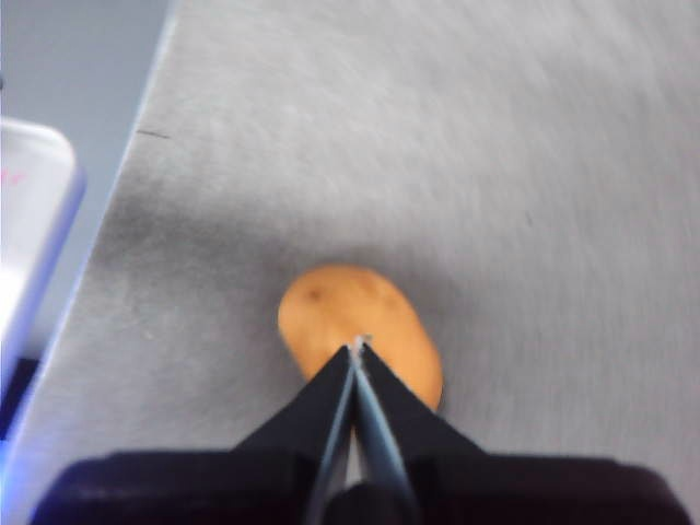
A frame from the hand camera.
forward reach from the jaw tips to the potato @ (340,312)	0.078 m
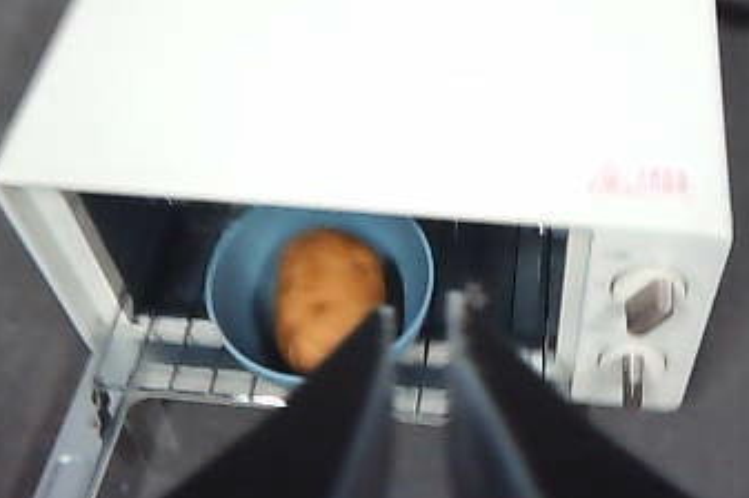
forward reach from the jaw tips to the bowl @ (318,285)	0.333 m
